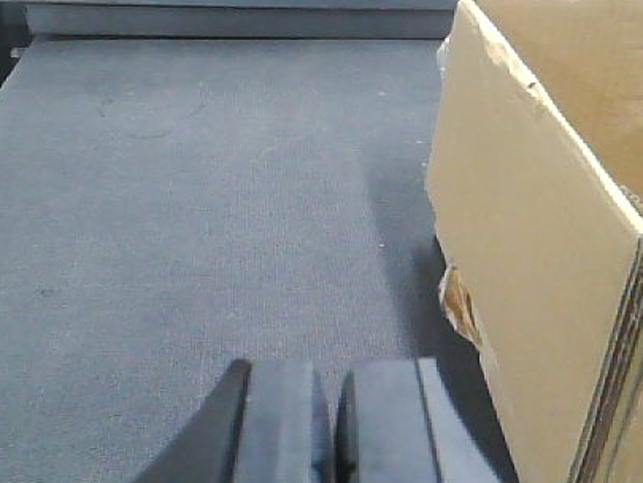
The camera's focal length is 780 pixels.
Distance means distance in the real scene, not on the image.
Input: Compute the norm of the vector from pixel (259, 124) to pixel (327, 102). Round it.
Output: 10 centimeters
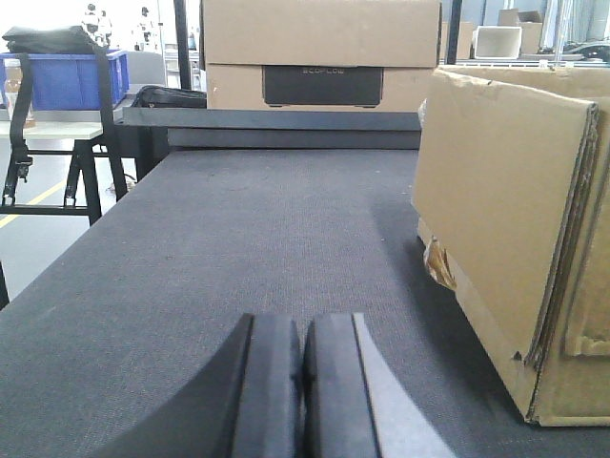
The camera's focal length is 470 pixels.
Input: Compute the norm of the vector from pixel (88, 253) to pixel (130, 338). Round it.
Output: 20 centimeters
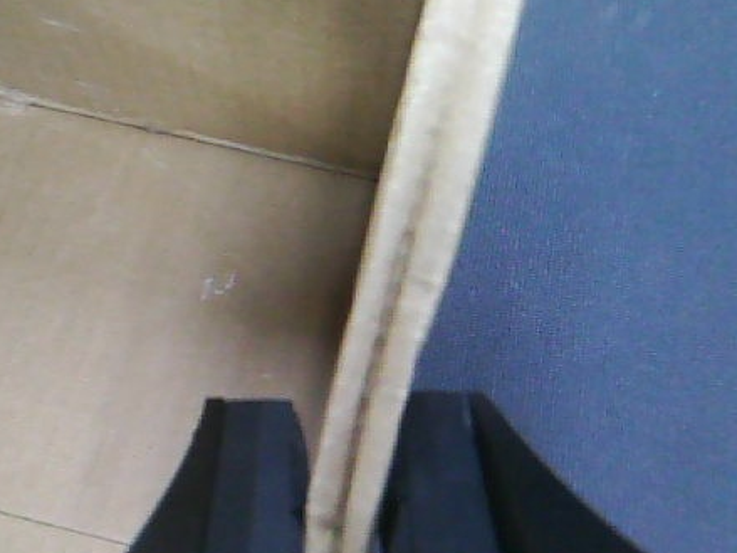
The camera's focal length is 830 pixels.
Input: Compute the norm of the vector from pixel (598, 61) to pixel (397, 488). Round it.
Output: 37 centimeters
